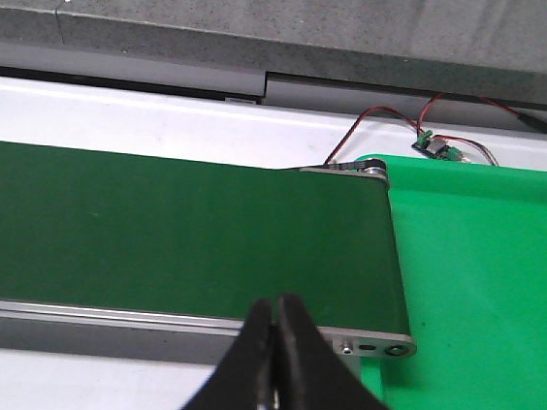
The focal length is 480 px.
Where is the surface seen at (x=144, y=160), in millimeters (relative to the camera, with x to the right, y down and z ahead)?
(-107, -37, 400)

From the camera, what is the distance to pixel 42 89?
555 millimetres

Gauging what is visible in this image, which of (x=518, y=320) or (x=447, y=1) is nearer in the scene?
(x=518, y=320)

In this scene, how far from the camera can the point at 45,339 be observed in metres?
0.338

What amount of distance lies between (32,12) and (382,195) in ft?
1.309

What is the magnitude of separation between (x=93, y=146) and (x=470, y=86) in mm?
413

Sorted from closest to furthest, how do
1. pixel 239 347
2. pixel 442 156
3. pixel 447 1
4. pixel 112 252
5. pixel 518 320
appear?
1. pixel 239 347
2. pixel 112 252
3. pixel 518 320
4. pixel 442 156
5. pixel 447 1

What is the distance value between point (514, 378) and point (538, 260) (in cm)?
13.4

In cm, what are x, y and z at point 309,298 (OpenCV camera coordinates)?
(2.5, 6.4, 33.0)

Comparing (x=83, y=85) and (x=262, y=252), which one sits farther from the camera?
(x=83, y=85)

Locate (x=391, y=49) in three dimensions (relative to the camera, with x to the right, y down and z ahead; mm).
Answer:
(127, -167, 517)

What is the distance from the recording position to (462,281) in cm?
42.9

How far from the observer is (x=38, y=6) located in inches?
19.58

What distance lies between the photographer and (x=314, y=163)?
0.521m

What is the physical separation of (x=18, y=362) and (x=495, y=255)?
0.411 metres

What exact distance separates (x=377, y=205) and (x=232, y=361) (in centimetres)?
32.5

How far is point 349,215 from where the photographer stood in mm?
383

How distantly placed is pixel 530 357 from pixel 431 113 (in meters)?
0.306

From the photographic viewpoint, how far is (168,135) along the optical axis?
52.7 centimetres

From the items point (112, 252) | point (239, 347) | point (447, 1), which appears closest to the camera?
point (239, 347)

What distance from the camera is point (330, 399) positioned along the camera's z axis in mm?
71

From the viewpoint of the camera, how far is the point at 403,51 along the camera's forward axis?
1.694ft
